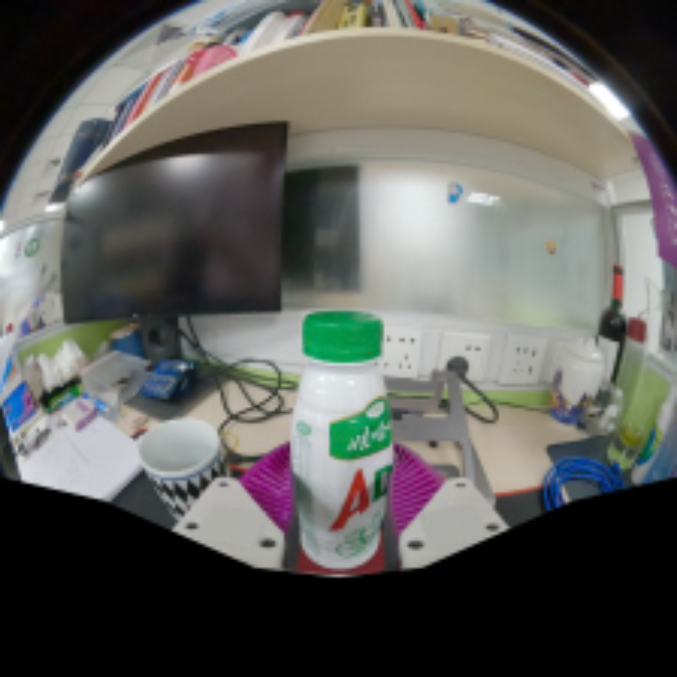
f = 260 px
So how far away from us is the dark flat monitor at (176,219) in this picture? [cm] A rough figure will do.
Roughly 34 cm
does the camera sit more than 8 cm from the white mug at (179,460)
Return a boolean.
True
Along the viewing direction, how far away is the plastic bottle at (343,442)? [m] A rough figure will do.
Roughly 0.10 m
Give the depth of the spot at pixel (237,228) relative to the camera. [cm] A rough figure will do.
Roughly 36 cm
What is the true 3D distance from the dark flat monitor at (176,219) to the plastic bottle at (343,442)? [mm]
Roughly 436 mm
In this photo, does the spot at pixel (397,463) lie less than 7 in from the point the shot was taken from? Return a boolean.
True
